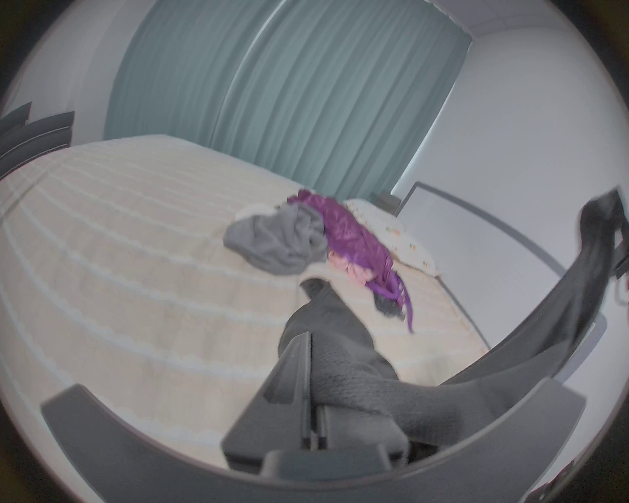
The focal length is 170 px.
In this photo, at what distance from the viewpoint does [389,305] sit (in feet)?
1.296

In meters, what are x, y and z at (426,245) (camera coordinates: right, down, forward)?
(0.693, -0.035, 0.932)

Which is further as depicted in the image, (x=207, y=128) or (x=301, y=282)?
(x=207, y=128)

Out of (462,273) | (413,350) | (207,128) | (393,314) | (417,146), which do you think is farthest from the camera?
(417,146)

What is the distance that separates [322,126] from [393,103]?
0.676 metres

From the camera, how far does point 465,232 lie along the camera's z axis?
713 millimetres

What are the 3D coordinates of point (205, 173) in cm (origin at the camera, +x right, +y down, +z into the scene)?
(-42.8, -30.9, 56.5)

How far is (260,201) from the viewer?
0.567m

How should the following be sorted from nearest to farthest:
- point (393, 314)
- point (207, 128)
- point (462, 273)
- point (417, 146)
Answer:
point (393, 314), point (462, 273), point (207, 128), point (417, 146)

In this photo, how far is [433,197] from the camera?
38.49 inches

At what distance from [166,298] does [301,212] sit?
10.94 inches

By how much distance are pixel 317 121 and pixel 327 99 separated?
197 mm

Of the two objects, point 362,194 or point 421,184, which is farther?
point 362,194

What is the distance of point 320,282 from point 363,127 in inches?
57.08

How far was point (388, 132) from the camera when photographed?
1238 mm

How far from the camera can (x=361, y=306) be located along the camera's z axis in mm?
365

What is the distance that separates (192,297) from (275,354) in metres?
0.139

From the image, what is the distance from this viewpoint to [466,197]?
0.755 meters

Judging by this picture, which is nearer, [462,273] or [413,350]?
[413,350]

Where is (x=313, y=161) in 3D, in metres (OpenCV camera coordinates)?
(-0.004, -0.766, 1.339)

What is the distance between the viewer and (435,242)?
2.870ft

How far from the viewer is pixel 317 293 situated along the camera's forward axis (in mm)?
315

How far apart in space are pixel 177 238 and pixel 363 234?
443 mm
